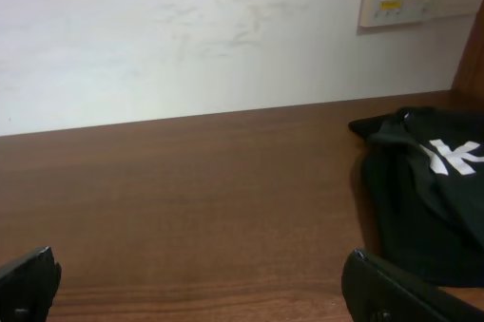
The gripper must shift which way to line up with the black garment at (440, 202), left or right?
right

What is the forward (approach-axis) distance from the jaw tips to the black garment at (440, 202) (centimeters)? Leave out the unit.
20.5

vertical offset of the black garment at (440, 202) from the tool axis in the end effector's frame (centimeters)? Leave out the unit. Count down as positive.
11.7

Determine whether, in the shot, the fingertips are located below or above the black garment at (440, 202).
below

